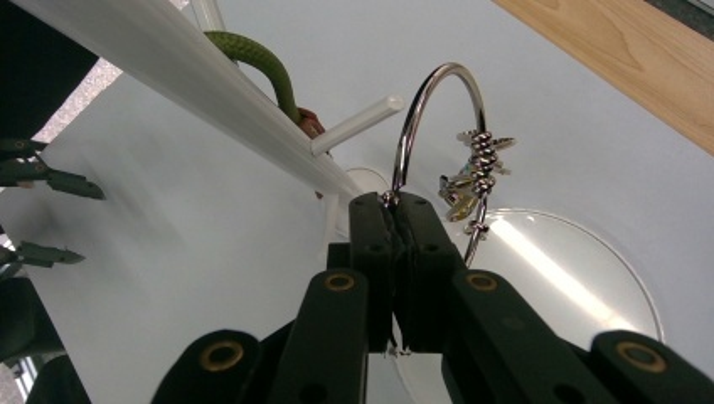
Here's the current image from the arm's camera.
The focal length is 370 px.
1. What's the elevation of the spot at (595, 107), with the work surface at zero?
~0.0 cm
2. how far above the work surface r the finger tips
~17.8 cm
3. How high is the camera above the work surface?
~28.8 cm
